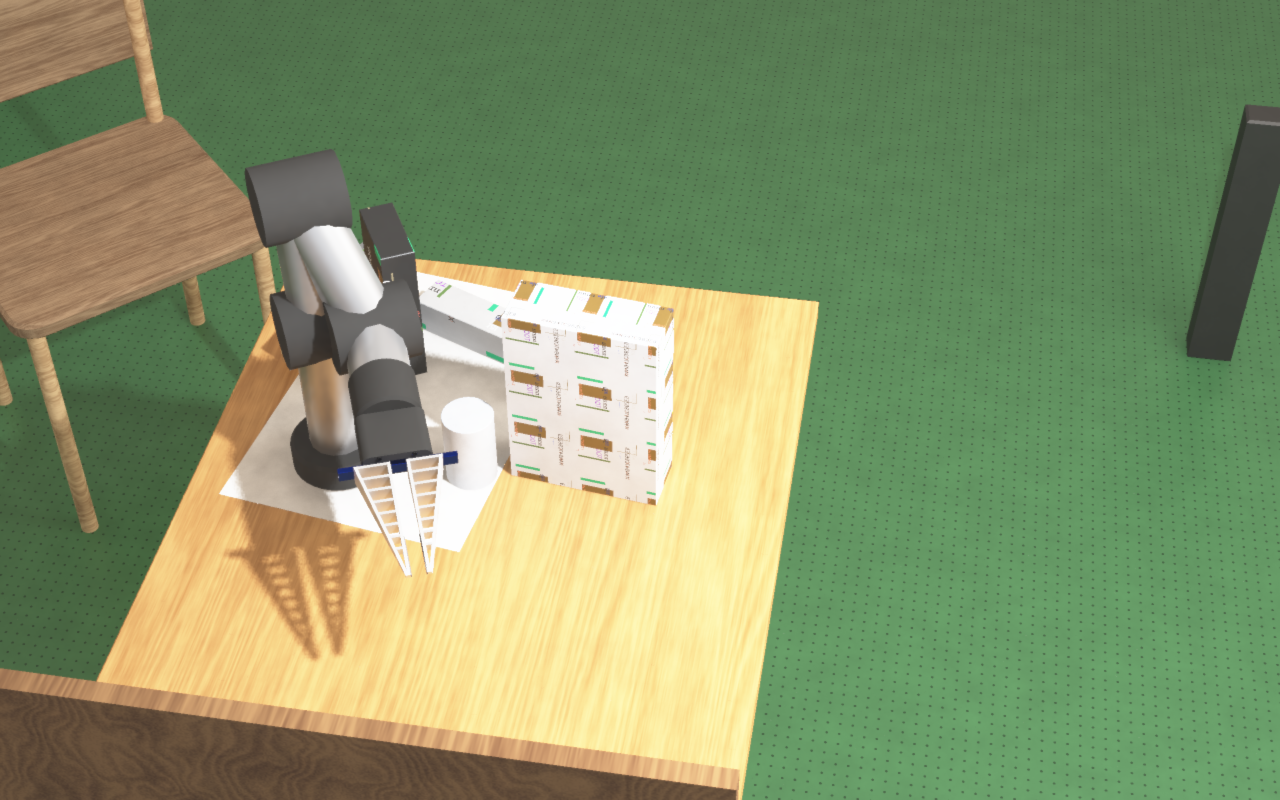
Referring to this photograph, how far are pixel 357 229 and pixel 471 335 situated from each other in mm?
1676

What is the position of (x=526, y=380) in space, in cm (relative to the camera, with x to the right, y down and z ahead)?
(-11.7, -2.0, 200.9)

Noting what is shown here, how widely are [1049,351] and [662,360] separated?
1.78 metres

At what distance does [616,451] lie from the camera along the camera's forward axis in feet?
6.70

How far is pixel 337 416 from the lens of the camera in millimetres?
2050

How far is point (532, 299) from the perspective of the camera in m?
1.98

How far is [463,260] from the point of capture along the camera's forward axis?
3.79m

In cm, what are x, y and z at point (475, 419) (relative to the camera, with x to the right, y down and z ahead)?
(-17.4, 2.1, 205.3)

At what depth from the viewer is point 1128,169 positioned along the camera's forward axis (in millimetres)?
3998

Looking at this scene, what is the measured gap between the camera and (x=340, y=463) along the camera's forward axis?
6.820ft

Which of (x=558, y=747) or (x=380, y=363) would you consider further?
(x=380, y=363)

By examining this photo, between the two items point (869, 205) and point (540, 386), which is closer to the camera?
point (540, 386)

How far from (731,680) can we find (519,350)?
39.6cm

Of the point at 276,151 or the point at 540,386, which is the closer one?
the point at 540,386

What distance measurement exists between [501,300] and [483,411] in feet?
0.97

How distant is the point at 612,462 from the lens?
2.05 meters

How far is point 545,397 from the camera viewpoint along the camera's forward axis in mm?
2018
